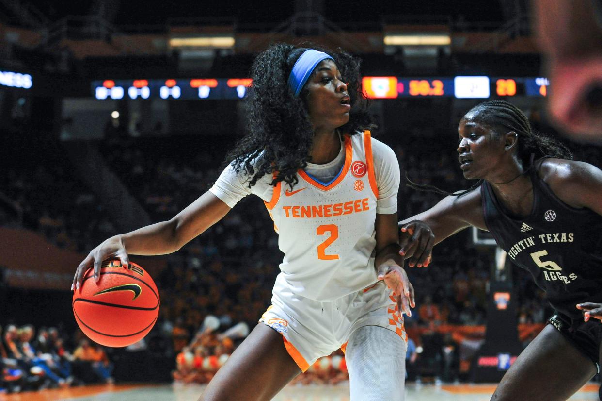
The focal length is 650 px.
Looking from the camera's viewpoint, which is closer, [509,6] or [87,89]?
[87,89]

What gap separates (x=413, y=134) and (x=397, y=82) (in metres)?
3.10

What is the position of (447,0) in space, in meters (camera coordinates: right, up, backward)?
(4.04, 5.52, -18.02)

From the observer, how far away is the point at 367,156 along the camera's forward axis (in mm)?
3104

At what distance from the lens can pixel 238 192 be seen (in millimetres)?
3176

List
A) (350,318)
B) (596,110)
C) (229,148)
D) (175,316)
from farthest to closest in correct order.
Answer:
(229,148) > (175,316) > (350,318) > (596,110)

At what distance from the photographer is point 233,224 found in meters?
17.2

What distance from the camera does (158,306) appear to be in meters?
3.27

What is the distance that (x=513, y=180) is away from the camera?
3.25m

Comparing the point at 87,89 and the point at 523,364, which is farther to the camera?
the point at 87,89

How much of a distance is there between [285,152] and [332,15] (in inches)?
620

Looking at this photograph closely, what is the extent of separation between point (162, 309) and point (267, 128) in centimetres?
1133

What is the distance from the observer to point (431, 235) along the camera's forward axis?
10.5 ft

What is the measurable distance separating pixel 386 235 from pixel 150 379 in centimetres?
912

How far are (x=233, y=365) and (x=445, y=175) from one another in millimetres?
14754

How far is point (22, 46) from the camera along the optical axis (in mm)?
15273

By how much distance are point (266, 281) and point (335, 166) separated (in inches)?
482

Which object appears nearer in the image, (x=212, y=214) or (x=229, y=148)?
(x=212, y=214)

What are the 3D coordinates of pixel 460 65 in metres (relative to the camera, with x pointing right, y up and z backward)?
(3.54, 2.98, -14.42)

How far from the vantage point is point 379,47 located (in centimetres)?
1609

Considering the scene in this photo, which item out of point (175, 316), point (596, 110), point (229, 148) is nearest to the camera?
point (596, 110)

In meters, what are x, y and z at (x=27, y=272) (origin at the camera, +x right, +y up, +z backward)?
(-6.03, -1.58, -14.36)

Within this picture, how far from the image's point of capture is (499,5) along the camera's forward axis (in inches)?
707
